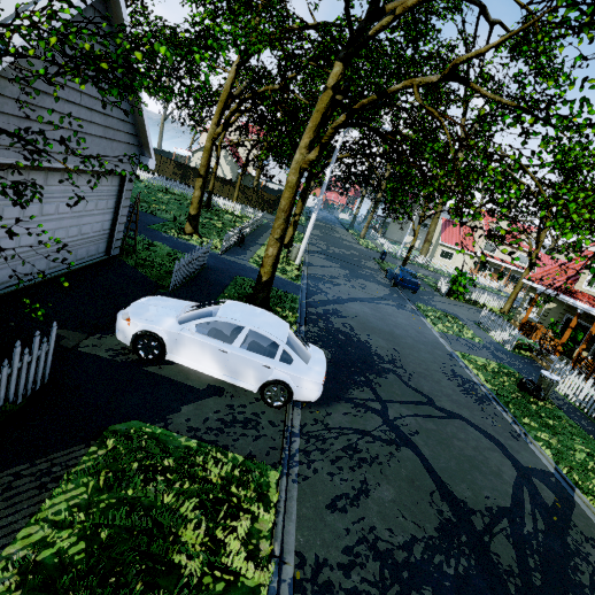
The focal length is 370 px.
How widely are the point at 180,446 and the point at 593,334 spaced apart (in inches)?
818

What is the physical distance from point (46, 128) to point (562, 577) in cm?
1178

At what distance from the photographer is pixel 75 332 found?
7.46 metres

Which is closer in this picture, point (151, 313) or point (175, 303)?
point (151, 313)

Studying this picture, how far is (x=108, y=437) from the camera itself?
5548 millimetres

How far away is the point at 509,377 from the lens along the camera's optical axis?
14695 mm

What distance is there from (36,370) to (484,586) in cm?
773

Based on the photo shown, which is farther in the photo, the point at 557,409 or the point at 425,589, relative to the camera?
the point at 557,409

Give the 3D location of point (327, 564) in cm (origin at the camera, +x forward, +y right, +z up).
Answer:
(495, 40, -352)

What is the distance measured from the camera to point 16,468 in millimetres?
4641

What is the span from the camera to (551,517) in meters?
7.43

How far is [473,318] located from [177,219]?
1935 cm

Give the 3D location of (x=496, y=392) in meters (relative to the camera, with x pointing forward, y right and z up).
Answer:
(13.04, 7.08, -3.34)

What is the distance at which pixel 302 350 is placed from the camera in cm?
832

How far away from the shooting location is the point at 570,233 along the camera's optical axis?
6104 millimetres

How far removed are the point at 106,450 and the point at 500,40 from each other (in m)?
9.30

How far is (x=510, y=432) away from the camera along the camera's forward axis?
10428 mm

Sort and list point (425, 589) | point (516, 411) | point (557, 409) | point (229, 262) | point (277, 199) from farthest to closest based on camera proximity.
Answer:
point (277, 199) > point (229, 262) > point (557, 409) > point (516, 411) > point (425, 589)

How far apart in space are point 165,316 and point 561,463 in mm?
10415

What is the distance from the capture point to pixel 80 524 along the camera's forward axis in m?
4.30

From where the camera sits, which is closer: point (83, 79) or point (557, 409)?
point (83, 79)

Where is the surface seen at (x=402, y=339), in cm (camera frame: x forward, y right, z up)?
(1512, 433, -169)

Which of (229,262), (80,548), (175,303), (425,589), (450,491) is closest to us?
(80,548)
